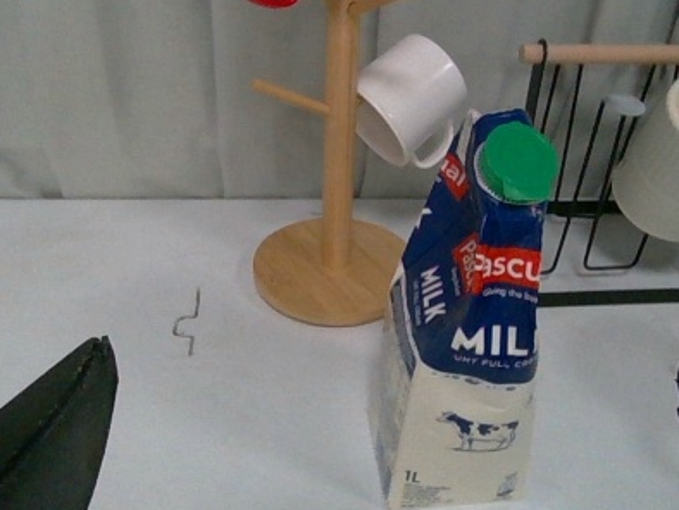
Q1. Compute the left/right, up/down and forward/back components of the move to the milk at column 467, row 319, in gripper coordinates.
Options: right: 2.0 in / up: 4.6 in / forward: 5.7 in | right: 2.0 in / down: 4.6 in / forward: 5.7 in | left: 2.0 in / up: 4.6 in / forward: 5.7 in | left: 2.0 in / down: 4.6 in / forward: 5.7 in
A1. right: 2.0 in / down: 4.6 in / forward: 5.7 in

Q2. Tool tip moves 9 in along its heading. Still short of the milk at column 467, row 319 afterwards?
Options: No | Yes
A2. No

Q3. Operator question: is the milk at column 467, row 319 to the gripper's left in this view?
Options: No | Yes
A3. No

